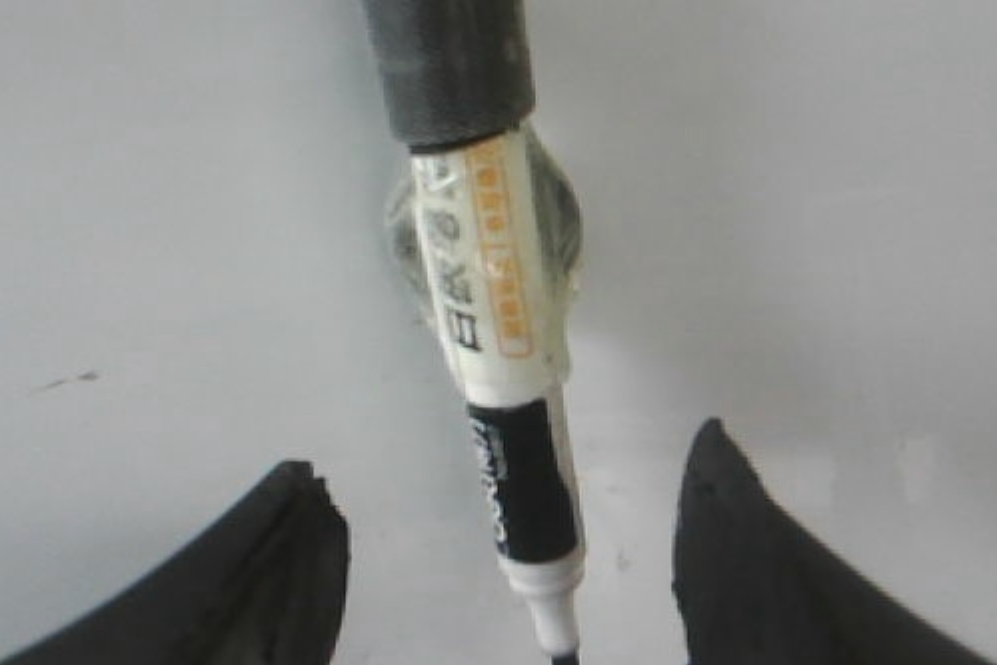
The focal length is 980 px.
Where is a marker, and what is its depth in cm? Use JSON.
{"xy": [484, 222], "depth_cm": 13.7}
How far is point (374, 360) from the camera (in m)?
0.173
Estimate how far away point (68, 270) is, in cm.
16.1
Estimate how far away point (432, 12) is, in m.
0.125
